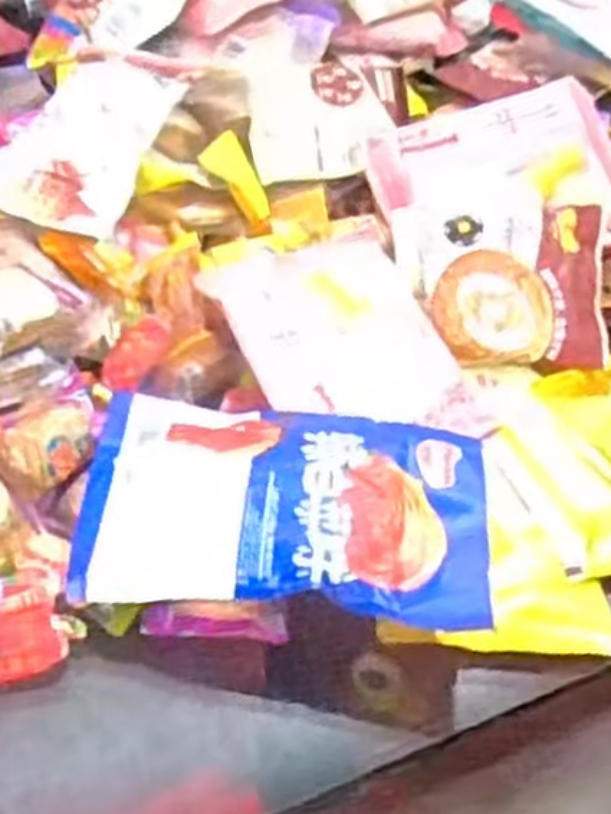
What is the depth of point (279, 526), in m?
0.465
